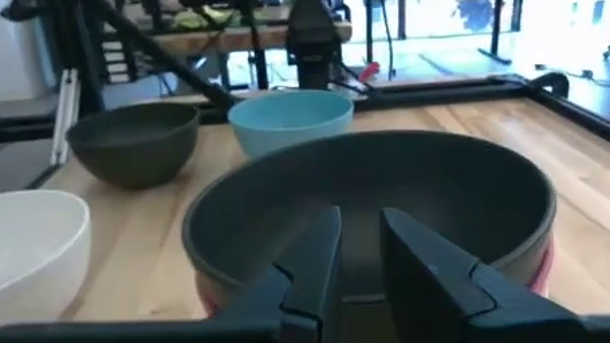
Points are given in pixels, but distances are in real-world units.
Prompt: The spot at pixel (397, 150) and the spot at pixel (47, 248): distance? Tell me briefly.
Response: Close to 29.3 cm.

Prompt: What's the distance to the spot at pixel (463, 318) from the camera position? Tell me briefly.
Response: Approximately 6.3 cm.

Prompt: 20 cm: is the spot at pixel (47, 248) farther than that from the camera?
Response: Yes

